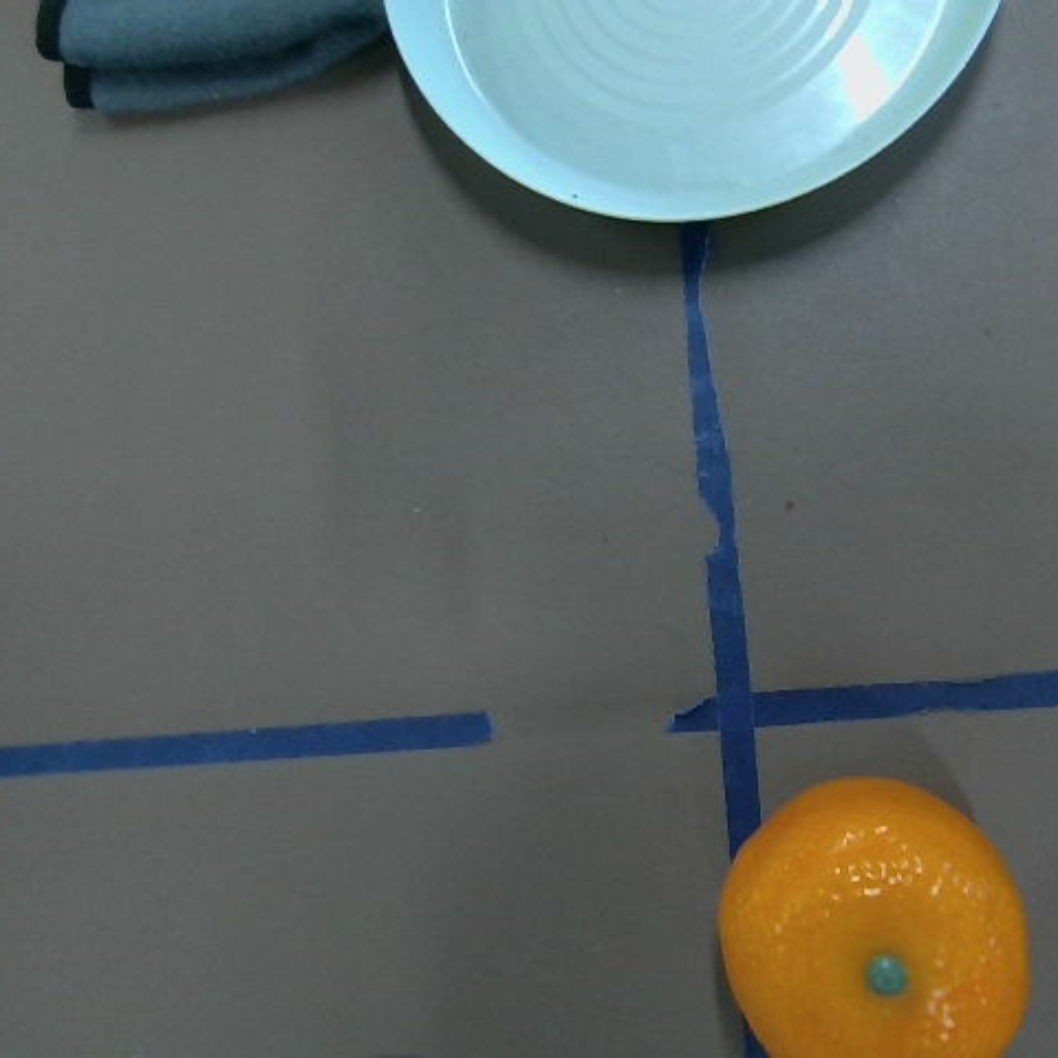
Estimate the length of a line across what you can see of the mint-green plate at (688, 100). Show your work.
Actual span: about 14.4 cm
Edges: (435, 111), (929, 111)
Span in pixels = 929 - 435 = 494 px
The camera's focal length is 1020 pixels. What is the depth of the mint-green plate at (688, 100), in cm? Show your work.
Depth = focal length * actual span / span in pixels = 1020 * 14.4 / 494 = 29.7 cm
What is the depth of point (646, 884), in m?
0.295
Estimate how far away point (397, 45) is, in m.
0.306
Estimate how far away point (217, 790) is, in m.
0.317
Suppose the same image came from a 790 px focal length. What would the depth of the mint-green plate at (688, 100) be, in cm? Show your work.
Depth = focal length * actual span / span in pixels = 790 * 14.4 / 494 = 23.0 cm
